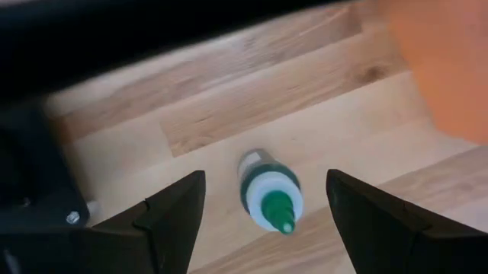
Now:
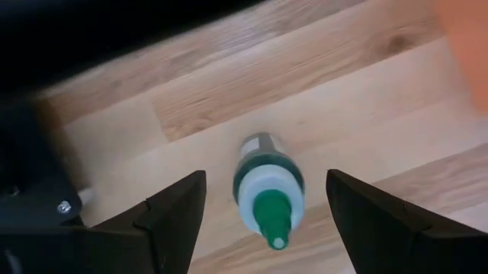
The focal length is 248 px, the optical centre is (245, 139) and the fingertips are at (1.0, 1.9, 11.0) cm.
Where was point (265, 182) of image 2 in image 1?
[270, 184]
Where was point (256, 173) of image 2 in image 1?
[261, 178]
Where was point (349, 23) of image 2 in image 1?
[333, 56]
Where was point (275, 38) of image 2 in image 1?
[271, 67]
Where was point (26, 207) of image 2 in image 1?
[36, 217]
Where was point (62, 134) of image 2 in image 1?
[73, 149]
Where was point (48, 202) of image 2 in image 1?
[58, 213]
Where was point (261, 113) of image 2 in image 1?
[259, 130]
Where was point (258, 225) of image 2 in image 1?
[268, 218]
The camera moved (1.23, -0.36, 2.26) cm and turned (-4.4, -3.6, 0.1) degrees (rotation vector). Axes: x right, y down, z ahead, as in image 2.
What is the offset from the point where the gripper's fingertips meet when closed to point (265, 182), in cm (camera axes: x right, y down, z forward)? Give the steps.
Same point in image 1: (270, 184)
Lens distortion: small
Corrected for the turn = (270, 184) rotated by (4.4, 3.6, -0.1) degrees = (286, 165)
Disparity in x = 286 - 265 = 21 px
Pixels from centre = 286 - 245 = 41 px
Depth = (focal length * move right - pixels from centre * move ahead) / disparity = (248 * 1.23 - 41 * 2.26) / 21 = (305.04 - 92.66) / 21 = 212.38 / 21 = 10.1 cm
Right of the camera = (x - centre x) * depth / focal length = (265 - 245) * 10.1 / 248 = 0.8 cm
Down from the camera = (y - centre y) * depth / focal length = (182 - 139) * 10.1 / 248 = 1.8 cm
From the fingertips = (right, down, depth) - fingertips = (0.8, 1.8, 10.1) - (1.0, 1.9, 11.0) = (-0.2, -0.1, -0.9) cm
If I closed now, would that point be between the fingertips? yes
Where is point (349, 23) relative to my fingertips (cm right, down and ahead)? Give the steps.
Same point in image 1: (333, 56)
Lens distortion: small
Corrected for the turn = (333, 56) rotated by (4.4, 3.6, -0.1) degrees = (354, 32)
Disparity in y = 32 - 23 = 9 px, too small to triangulate
Estimated depth ≈ 17.4 cm
Right of the camera = (x - centre x) * depth / focal length = (349 - 245) * 17.4 / 248 = 7.3 cm
Down from the camera = (y - centre y) * depth / focal length = (23 - 139) * 17.4 / 248 = -8.1 cm
From the fingertips = (right, down, depth) - fingertips = (7.3, -8.1, 17.4) - (1.0, 1.9, 11.0) = (6.3, -10.0, 6.4) cm
If I closed now, would that point be between the fingertips? no
